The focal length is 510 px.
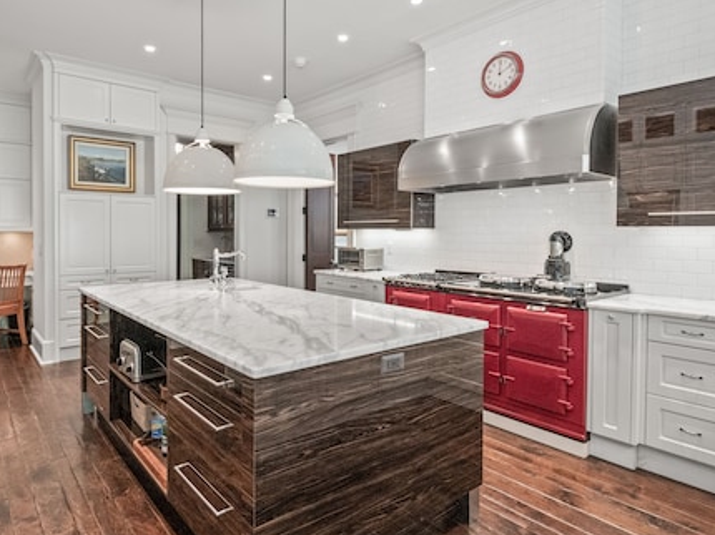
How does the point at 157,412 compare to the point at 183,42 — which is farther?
the point at 183,42

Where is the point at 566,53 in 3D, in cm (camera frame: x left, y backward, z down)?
(-142, -351, -147)

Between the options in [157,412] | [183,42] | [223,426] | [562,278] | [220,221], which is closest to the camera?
[223,426]

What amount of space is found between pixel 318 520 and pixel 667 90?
2.97 metres

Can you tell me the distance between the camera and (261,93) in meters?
6.15

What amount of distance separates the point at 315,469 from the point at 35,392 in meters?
3.33

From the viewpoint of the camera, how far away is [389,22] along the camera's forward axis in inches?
160

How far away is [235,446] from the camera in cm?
162

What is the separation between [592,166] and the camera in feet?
10.4

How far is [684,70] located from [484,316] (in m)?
1.96

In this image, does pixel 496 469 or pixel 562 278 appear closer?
pixel 496 469

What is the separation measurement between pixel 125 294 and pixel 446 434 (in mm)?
2018

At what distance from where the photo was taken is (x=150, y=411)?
8.46 feet

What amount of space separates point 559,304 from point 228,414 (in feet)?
7.17

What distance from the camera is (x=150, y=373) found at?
263cm

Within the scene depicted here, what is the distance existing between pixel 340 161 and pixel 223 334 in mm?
3776

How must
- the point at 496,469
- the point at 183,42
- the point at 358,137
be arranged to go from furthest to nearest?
the point at 358,137 > the point at 183,42 > the point at 496,469

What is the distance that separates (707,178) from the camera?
290cm

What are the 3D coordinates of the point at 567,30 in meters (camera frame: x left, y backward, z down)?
(-1.42, -3.49, -1.62)

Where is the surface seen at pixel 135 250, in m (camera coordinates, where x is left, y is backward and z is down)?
(2.43, -5.39, -0.19)

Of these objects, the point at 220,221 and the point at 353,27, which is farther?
the point at 220,221

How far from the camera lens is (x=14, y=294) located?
219 inches

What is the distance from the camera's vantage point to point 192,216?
831 centimetres
